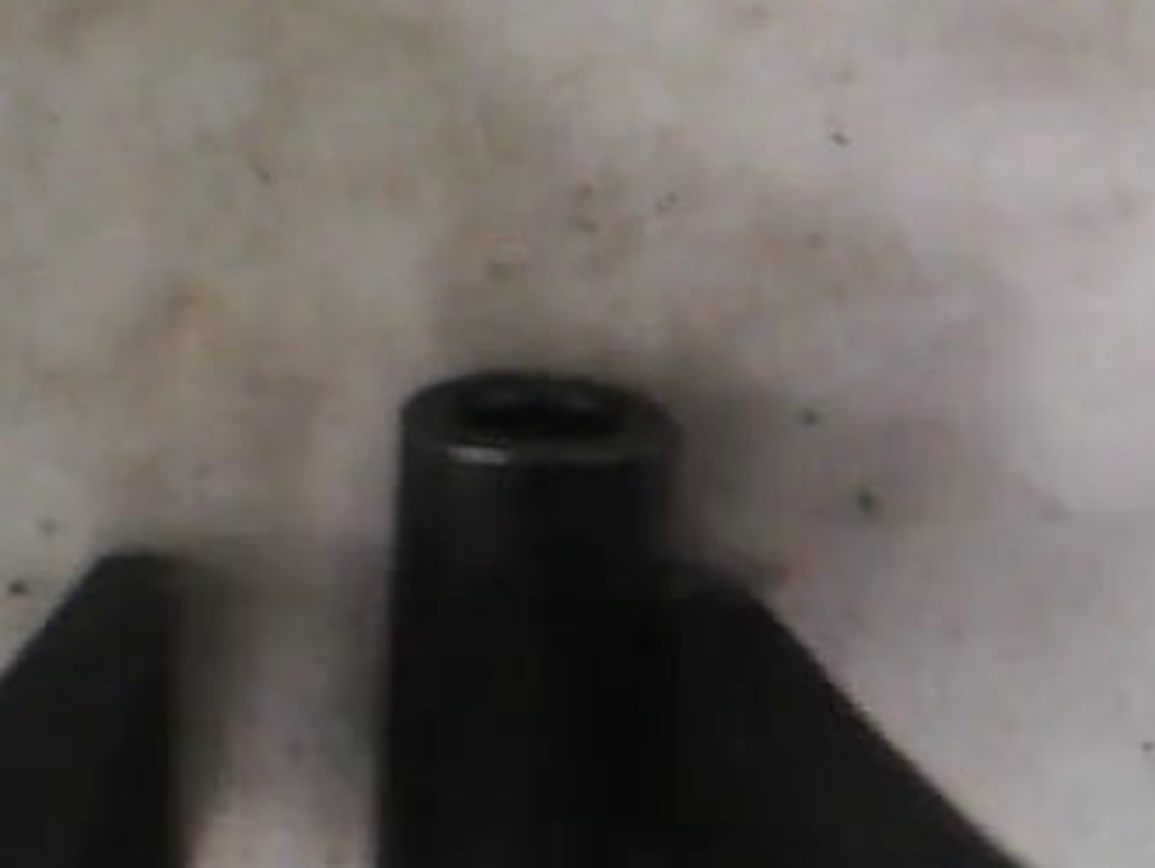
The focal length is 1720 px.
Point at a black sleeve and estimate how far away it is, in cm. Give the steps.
Location: (523, 708)
Edge pixels: (385, 665), (665, 675)
Size in pixels = sqrt((665 - 385)**2 + (675 - 665)**2) = 280 px
Real size ~ 1.8 cm
Depth = focal length * real size / size in pixels = 1720 * 1.8 / 280 = 11.1 cm
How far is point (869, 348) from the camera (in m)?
0.118
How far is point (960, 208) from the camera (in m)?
0.116
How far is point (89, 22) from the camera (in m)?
0.113
